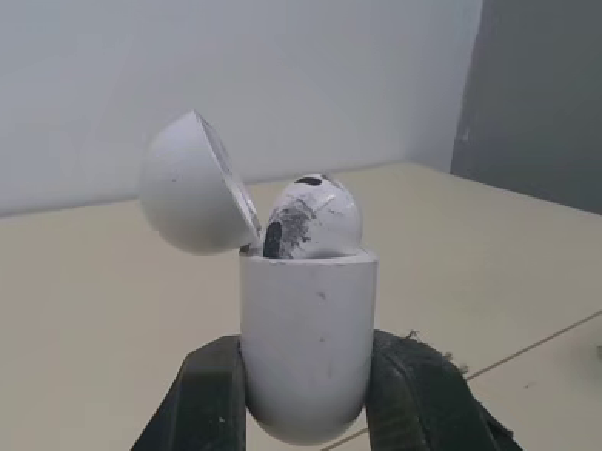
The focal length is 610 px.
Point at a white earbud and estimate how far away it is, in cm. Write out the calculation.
Location: (316, 220)
Opposite edges: (270, 216), (361, 216)
Size in pixels = 361 - 270 = 91 px
Physical size ≈ 1.3 cm
Distance from the camera = focal length × physical size / size in pixels = 610 × 1.3 / 91 = 8.7 cm
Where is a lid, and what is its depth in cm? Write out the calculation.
Location: (197, 203)
Opposite edges: (158, 133), (222, 251)
Size in pixels = √((222 - 158)² + (251 - 133)²) = 134 px
Physical size ≈ 1.9 cm
Distance from the camera = focal length × physical size / size in pixels = 610 × 1.9 / 134 = 8.6 cm
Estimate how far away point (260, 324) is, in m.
0.08
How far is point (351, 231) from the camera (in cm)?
8.5
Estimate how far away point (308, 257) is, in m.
0.08
